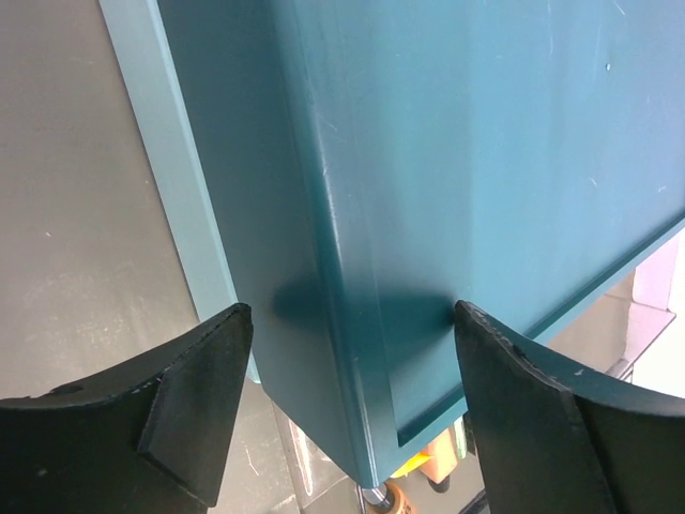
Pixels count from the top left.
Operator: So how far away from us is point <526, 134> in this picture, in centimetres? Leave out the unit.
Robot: 15.6
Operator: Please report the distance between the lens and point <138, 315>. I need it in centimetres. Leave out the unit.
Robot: 23.4
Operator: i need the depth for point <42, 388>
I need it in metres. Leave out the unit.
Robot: 0.212
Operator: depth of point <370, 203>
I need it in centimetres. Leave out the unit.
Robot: 11.8
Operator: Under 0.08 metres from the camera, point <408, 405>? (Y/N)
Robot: N
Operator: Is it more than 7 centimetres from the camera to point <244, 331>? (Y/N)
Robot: Y
